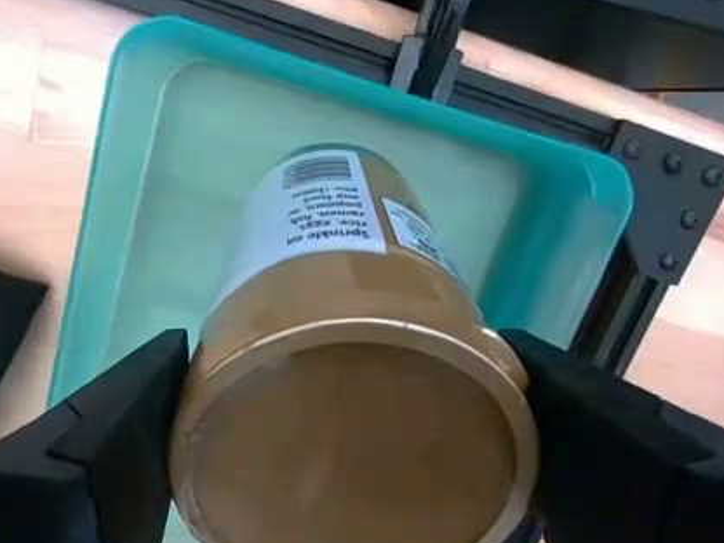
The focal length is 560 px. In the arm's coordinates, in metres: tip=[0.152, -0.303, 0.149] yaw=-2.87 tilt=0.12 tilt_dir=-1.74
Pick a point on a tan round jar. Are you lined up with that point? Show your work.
Tan round jar: at (343, 341)
Spot straight below the gripper: (347, 352)
Offset right in the picture ≈ -0.005 m
Offset up in the picture ≈ 0.013 m
Picture right, in the arm's axes = (cos(yaw), sin(yaw)) = (cos(-2.87), sin(-2.87)) = (-0.963, -0.268)
Picture up, in the arm's axes = (-sin(yaw), cos(yaw)) = (0.268, -0.963)
Move = offset right × picture right + offset up × picture up = -0.005 × (-0.963, -0.268) + 0.013 × (0.268, -0.963) = (0.008, -0.011) m
Target = tip + move = (0.152, -0.303) + (0.008, -0.011) = (0.160, -0.314) m
Distance to move = √(0.008² + (-0.011)²) = 0.014 m
Lined up (within 0.02 m)? 0.014 < 0.02, so yes
